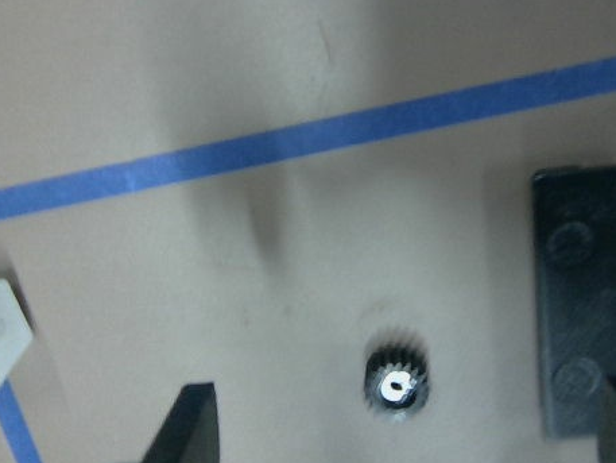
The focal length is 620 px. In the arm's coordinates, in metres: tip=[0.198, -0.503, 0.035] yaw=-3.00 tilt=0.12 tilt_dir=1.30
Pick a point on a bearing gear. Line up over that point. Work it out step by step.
Bearing gear: pixel (396, 385)
Spot straight below the gripper: (400, 313)
Error right in the image: about -0.001 m
Error up in the image: about -0.024 m
Image right, in the arm's axes = (cos(yaw), sin(yaw)) = (cos(-3.00), sin(-3.00)) = (-0.990, -0.141)
Image up, in the arm's axes = (-sin(yaw), cos(yaw)) = (0.141, -0.990)
Move = error right * image right + error up * image up = -0.001 * (-0.990, -0.141) + (-0.024) * (0.141, -0.990) = (-0.002, 0.024) m
Goal = tip + move = (0.198, -0.503) + (-0.002, 0.024) = (0.196, -0.479) m
Distance to move = sqrt((-0.002)^2 + 0.024^2) = 0.024 m
Already lined up (within 0.02 m)? 0.024 >= 0.02, so no
